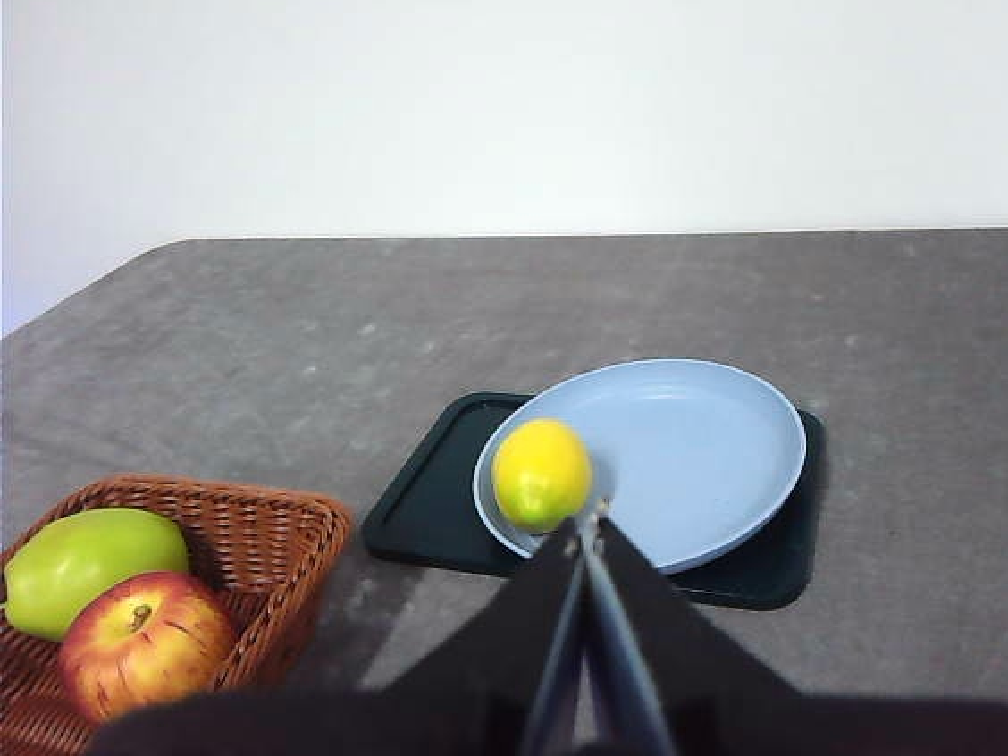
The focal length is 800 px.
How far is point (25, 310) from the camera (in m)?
1.127
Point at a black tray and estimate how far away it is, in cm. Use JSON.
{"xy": [422, 522], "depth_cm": 49.4}
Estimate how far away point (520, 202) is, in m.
0.837
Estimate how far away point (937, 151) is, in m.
0.694
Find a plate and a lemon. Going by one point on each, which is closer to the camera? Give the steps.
Plate: at (697, 445), depth ≈ 50.4 cm
Lemon: at (542, 465), depth ≈ 44.0 cm
Depths: 44.0 < 50.4
Closer: lemon
